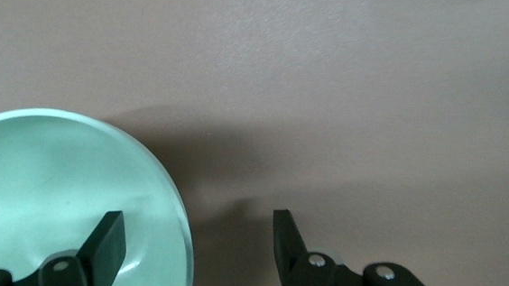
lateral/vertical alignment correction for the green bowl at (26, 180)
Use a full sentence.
Getting the TCP in line with the green bowl takes 0.100 m to the left and 0.007 m up.

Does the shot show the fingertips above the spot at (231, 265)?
Yes.

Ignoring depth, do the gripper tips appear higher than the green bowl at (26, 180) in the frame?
No.

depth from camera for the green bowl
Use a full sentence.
The green bowl is at a depth of 0.198 m.

